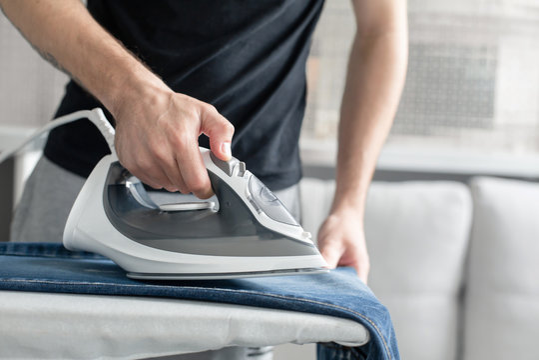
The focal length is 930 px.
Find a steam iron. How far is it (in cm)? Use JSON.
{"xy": [191, 228], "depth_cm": 100.9}
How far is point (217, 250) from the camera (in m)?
0.976
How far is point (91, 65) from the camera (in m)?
1.029
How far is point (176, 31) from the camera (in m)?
1.242
